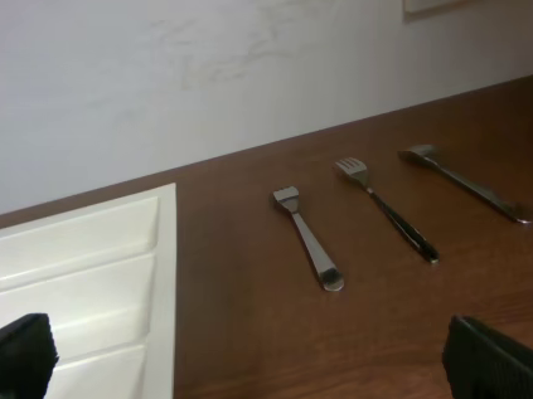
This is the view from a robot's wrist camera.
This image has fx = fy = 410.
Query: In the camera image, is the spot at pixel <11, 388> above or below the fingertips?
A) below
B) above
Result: A) below
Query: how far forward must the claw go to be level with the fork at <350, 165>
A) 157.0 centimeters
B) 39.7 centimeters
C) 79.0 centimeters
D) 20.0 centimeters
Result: B) 39.7 centimeters
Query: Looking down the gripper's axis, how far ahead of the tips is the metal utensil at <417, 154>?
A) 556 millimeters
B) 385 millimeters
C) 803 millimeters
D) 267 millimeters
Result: B) 385 millimeters
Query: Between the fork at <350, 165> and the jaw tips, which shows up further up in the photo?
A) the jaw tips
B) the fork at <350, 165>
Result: B) the fork at <350, 165>
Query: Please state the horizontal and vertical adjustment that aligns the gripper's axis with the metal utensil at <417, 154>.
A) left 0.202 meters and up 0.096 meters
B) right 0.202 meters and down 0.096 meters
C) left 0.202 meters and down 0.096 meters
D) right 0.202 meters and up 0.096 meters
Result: B) right 0.202 meters and down 0.096 meters
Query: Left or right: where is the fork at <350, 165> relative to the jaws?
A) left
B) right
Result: B) right
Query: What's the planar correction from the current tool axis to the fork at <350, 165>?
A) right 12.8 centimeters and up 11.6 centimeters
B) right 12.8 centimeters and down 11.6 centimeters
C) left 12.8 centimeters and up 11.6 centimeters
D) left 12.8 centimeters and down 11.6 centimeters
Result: B) right 12.8 centimeters and down 11.6 centimeters
